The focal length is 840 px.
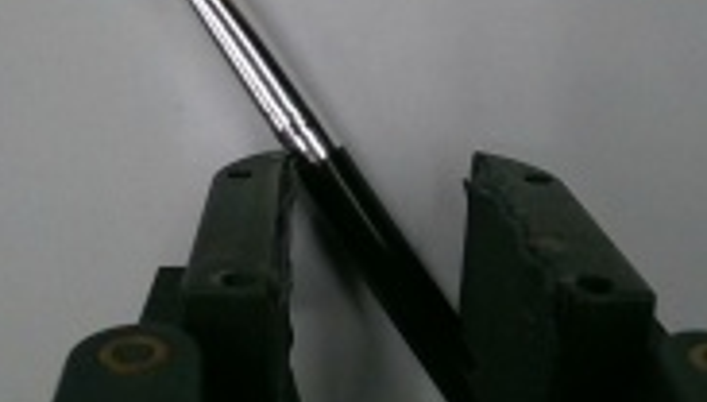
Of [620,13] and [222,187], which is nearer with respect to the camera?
[222,187]

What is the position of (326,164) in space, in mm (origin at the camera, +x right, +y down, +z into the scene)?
(-4, -5, 107)

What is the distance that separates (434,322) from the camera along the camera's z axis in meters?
0.109

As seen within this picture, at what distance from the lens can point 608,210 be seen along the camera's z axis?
0.111m

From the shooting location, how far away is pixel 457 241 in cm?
11.0

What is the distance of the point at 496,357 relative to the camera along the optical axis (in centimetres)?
8.4

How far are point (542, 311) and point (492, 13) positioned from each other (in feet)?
0.164

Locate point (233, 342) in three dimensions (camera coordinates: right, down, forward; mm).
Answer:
(-10, 12, 70)

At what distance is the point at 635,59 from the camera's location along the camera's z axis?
0.110 m

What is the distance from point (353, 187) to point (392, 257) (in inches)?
0.40

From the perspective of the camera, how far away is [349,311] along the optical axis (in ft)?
0.361

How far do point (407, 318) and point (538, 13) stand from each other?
43mm

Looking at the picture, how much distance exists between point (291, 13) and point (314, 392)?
0.162 feet

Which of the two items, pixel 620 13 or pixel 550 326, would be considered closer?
pixel 550 326

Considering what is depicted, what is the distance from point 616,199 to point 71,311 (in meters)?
0.072

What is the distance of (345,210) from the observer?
0.108m

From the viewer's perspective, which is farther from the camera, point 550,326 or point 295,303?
point 295,303

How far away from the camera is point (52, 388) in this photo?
10.9cm

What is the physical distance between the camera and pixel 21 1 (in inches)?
4.14

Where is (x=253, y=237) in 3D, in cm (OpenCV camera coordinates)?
(-1.0, 0.3, 7.8)
